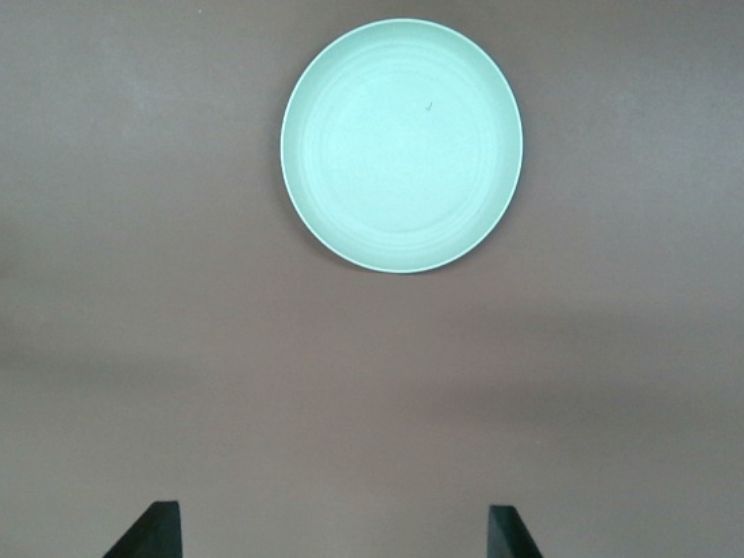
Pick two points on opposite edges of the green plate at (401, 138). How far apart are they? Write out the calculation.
Physical size ≈ 22.5 cm
Edges: (281, 145), (521, 145)
Size in pixels = 521 - 281 = 240 px
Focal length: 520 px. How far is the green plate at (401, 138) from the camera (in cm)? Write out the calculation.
Depth = focal length × physical size / size in pixels = 520 × 22.5 / 240 = 48.8 cm
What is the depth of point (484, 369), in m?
0.56
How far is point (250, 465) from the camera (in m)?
0.59
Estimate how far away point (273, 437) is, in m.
0.59
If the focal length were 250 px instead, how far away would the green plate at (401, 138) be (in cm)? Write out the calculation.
Depth = focal length × physical size / size in pixels = 250 × 22.5 / 240 = 23.4 cm
